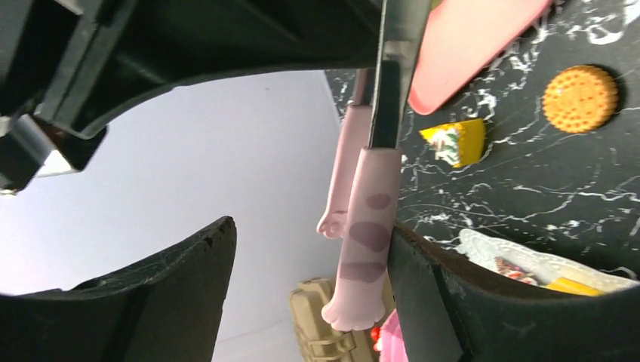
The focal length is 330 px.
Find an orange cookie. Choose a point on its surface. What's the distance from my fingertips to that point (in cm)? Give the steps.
Where the fingertips would meet: pixel (308, 223), depth ≈ 14.9 cm
Orange cookie: pixel (580, 93), depth ≈ 23.5 cm
Forward = object depth - fingertip depth = 23.5 - 14.9 = 8.6 cm
Right of the fingertips ≈ 19.7 cm
Down from the fingertips ≈ -8.3 cm
Total distance = √(forward² + right² + down²) = √(8.6² + 19.7² + (-8.3)²) = 23.0 cm
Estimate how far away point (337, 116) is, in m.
0.725
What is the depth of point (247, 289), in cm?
64.9
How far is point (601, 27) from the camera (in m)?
0.221
